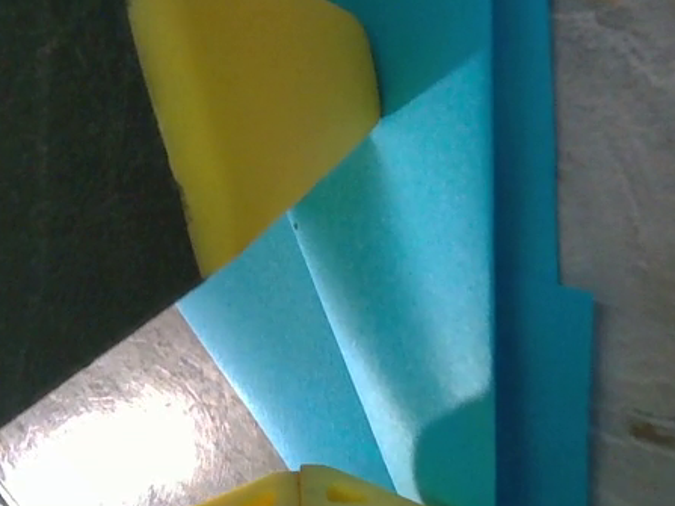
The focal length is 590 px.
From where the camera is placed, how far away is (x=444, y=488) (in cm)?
9.5

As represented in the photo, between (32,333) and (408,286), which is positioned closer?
(32,333)

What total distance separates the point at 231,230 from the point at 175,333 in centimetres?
8.6

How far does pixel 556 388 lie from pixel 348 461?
4.6 centimetres

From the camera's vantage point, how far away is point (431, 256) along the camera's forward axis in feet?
0.281

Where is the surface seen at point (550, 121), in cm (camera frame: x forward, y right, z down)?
(7.3, 2.5, -1.6)

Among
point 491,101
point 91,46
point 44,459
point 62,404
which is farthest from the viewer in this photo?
point 44,459

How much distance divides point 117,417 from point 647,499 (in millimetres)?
144

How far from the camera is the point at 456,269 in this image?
3.28 inches

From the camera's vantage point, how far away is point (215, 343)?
0.128 metres

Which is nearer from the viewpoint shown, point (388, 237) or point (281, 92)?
point (281, 92)

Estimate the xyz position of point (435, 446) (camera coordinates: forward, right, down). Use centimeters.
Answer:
(9.4, 1.6, 3.1)

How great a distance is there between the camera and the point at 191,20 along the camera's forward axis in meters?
0.057

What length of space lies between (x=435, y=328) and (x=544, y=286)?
0.057 ft

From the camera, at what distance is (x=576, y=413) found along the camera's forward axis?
80mm

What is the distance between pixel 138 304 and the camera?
5.9cm

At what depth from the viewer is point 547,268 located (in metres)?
0.077
